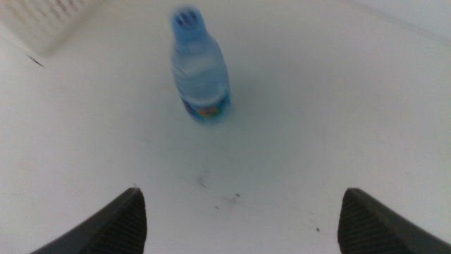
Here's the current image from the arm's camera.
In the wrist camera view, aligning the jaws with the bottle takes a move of 0.03m left and 0.01m up.
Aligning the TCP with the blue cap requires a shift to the left.
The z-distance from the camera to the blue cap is 0.30m.
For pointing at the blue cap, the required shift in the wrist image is up.
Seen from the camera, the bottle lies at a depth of 0.33m.
